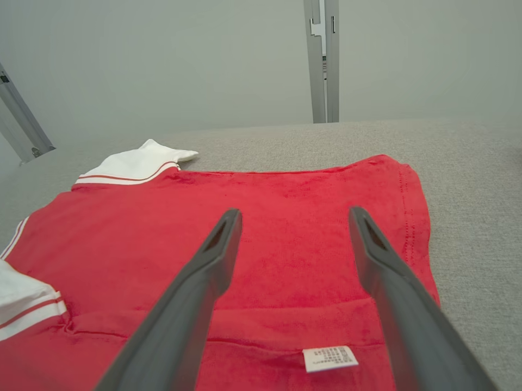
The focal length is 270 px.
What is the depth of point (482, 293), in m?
0.185
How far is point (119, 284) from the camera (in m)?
0.226
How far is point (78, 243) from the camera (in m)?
0.274
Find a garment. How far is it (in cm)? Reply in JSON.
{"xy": [105, 245], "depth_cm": 26.6}
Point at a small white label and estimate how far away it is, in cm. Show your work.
Location: (332, 357)
Opposite edges: (304, 361), (353, 354)
Size in pixels = √((353 - 304)² + (361 - 354)²) = 49 px
Real size ≈ 2.6 cm
Depth = focal length · real size / size in pixels = 270 · 2.6 / 49 = 14.3 cm
